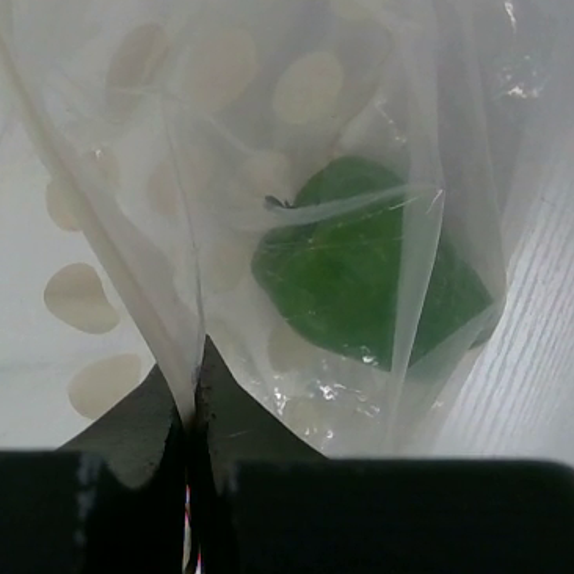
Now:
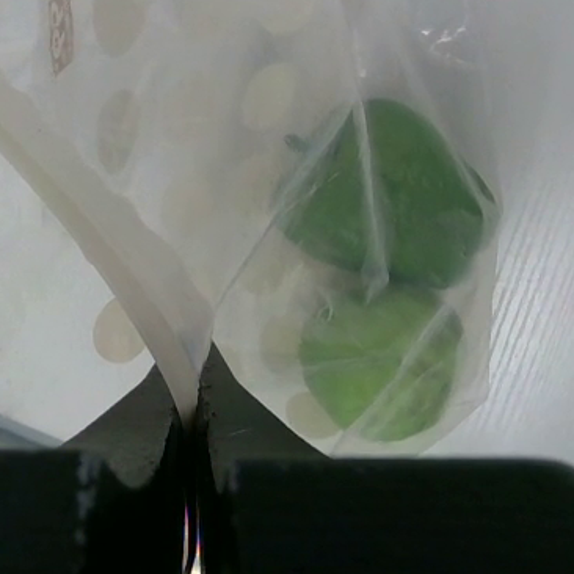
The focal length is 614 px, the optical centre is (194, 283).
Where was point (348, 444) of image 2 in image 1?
hidden
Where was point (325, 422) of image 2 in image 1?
hidden
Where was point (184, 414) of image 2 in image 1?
on the gripper
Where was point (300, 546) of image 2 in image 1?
on the gripper
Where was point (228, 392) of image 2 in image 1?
on the gripper
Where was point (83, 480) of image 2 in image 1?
on the gripper
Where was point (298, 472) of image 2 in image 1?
on the gripper
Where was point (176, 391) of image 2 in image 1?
on the gripper
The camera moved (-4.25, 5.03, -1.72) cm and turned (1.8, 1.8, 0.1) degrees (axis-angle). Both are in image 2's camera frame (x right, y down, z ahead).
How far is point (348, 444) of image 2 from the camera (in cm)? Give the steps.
Match in image 1: hidden, so can't triangulate
Depth by eye ~ 32.3 cm
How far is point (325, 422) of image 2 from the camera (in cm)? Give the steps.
Match in image 1: hidden, so can't triangulate
Depth by eye ~ 32.3 cm
